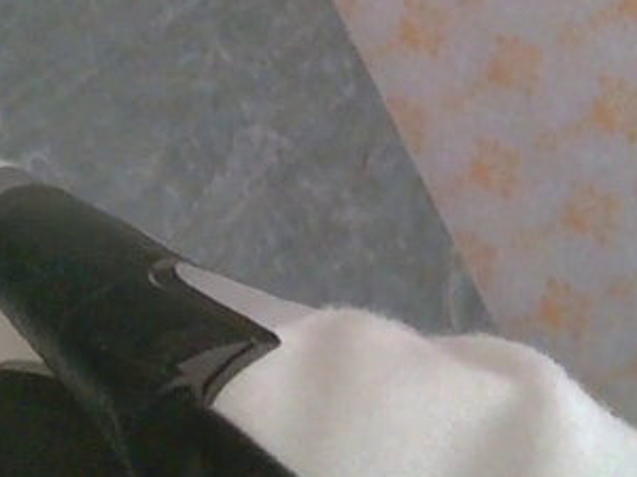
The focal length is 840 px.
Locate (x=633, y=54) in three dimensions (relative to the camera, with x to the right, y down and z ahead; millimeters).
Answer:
(250, -147, 650)

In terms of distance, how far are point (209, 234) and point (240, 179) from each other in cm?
5.5

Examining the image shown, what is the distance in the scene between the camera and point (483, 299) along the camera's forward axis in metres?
0.791

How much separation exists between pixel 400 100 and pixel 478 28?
0.338 feet

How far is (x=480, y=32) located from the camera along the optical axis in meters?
0.714

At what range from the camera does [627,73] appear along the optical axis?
2.157ft

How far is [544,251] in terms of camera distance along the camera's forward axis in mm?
742

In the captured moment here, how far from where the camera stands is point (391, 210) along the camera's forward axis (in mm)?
670

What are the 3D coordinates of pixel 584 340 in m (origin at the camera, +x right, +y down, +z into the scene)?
(0.237, 0.090, 0.747)

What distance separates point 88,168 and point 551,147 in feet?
1.347

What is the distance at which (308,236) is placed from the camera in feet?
1.923

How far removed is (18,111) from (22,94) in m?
0.011

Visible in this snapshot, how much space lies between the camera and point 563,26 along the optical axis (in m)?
0.673

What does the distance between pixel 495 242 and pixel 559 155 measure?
0.104 meters

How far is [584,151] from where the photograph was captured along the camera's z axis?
696 millimetres

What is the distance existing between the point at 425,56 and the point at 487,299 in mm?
235

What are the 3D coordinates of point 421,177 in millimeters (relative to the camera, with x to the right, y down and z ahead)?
(97, -59, 788)

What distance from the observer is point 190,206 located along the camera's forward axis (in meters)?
0.514
